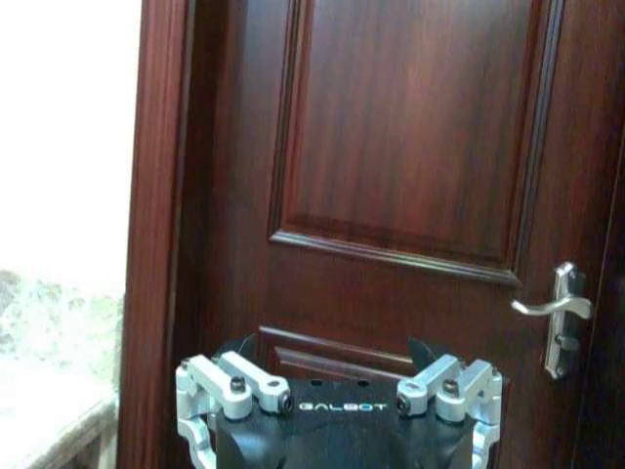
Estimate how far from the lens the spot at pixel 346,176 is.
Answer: 0.553 m.
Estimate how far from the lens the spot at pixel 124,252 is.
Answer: 0.497 m.
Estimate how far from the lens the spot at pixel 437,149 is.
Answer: 0.535 m.
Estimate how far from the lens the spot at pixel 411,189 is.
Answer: 0.541 m.
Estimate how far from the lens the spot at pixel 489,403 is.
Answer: 0.140 m.
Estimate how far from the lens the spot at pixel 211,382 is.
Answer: 0.128 m.
